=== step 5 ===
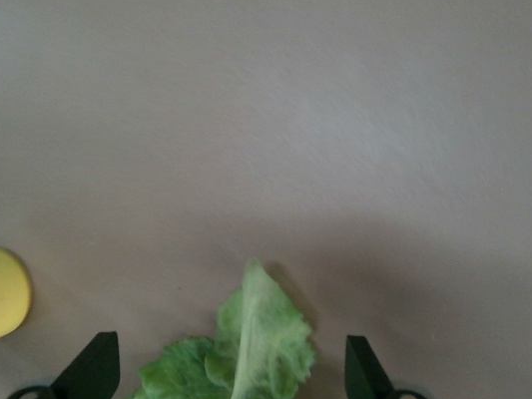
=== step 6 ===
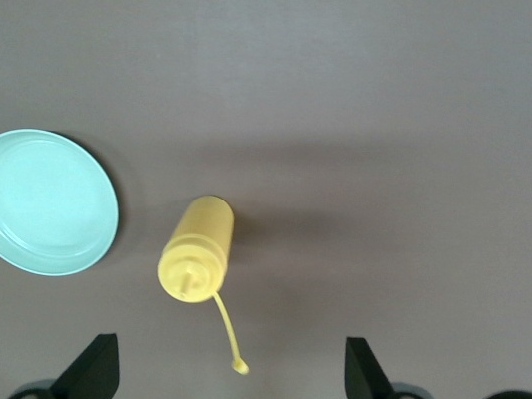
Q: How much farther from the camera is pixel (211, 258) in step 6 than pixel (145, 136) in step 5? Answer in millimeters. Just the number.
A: 120
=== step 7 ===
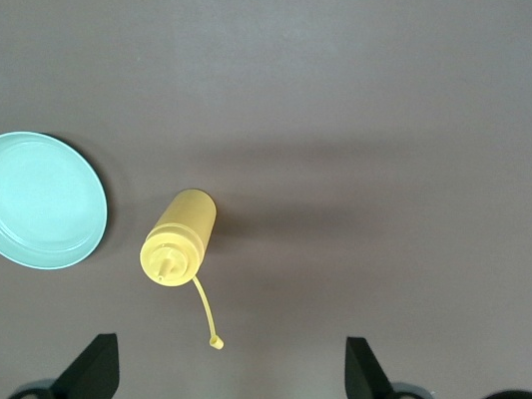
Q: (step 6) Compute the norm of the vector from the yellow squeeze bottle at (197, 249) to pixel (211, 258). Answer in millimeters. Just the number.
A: 17
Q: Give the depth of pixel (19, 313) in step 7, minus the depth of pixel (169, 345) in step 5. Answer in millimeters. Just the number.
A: 366
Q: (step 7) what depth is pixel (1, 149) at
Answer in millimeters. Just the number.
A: 513
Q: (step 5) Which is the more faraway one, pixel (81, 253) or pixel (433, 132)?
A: pixel (81, 253)
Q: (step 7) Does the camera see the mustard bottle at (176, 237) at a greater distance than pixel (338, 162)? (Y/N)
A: N
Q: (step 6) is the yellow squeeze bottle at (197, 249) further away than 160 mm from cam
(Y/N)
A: Y
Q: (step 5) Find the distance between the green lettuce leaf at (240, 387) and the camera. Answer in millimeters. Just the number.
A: 208
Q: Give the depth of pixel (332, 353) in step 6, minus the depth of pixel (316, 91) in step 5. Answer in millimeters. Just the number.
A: 371
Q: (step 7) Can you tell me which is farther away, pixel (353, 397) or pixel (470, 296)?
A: pixel (470, 296)
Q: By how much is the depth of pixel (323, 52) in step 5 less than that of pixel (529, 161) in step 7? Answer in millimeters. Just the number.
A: 312
